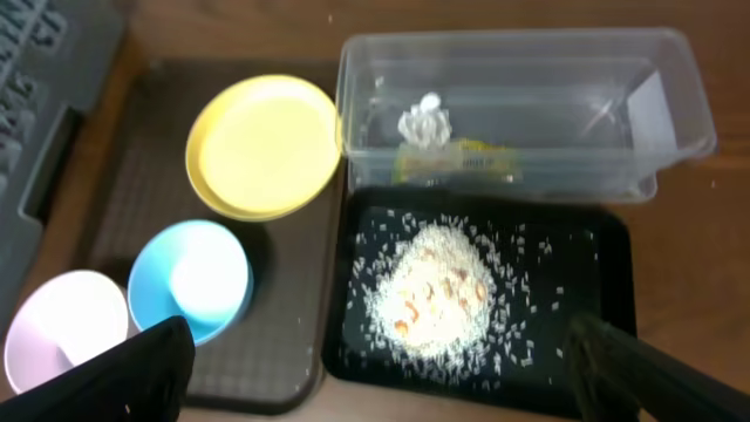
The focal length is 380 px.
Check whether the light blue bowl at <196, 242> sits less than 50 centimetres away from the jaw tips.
Yes
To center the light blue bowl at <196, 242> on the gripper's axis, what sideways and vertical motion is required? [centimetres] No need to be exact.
19 centimetres to the left; 13 centimetres down
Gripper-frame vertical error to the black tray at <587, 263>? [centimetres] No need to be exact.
14 centimetres down
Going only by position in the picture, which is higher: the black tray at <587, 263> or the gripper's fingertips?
The black tray at <587, 263>
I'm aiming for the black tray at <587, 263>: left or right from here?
Right
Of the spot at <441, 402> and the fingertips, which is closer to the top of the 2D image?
The fingertips
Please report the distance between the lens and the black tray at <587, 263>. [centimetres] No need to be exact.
38 centimetres
